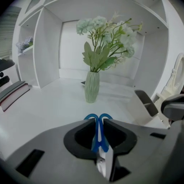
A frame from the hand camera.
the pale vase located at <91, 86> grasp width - 5.4cm
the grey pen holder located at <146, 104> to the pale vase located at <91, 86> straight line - 22.7cm
